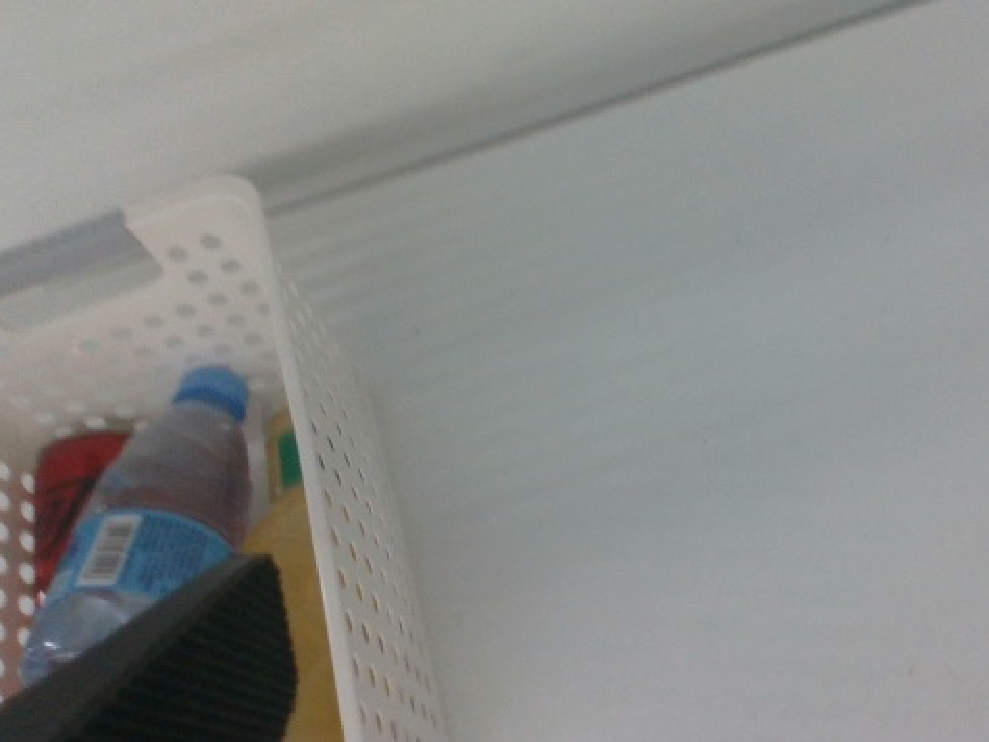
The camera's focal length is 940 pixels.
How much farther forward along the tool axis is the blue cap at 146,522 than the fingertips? 22.3cm
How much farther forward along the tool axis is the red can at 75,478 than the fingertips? 30.0cm
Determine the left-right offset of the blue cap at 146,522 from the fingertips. 18.6cm to the left
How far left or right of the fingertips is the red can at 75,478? 25.7cm to the left
